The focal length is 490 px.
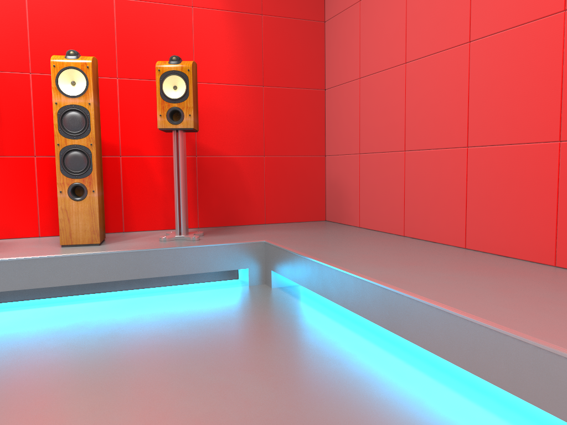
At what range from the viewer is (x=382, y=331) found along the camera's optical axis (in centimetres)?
198

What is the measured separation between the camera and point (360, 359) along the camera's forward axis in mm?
1685

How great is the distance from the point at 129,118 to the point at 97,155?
61 centimetres

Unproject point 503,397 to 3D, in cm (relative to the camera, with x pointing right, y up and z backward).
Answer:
(63, -53, -140)

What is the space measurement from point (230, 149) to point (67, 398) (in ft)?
7.52

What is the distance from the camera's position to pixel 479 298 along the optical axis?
59.8 inches

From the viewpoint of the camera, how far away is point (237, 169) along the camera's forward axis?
138 inches

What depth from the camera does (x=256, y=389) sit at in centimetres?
147

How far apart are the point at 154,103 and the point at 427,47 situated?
1749 mm

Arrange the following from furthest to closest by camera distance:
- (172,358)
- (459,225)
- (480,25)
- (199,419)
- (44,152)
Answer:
(44,152) > (459,225) > (480,25) > (172,358) > (199,419)

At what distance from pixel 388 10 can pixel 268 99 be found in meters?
1.04

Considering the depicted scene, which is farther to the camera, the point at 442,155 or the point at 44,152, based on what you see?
the point at 44,152

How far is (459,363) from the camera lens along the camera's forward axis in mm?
1368

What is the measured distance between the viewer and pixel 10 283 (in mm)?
2310

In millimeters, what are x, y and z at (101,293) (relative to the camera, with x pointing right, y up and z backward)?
(-983, -435, -2654)

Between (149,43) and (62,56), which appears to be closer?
(62,56)

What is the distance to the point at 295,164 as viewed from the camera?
3.68 meters

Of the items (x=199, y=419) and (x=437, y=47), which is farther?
(x=437, y=47)

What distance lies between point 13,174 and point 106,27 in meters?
1.08

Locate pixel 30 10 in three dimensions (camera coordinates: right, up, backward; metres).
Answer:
(-1.51, 1.21, -2.94)

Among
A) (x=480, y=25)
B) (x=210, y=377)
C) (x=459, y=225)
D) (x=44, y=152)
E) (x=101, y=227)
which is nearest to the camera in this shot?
(x=210, y=377)

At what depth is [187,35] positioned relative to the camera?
3304 millimetres

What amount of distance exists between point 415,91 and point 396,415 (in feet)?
6.34
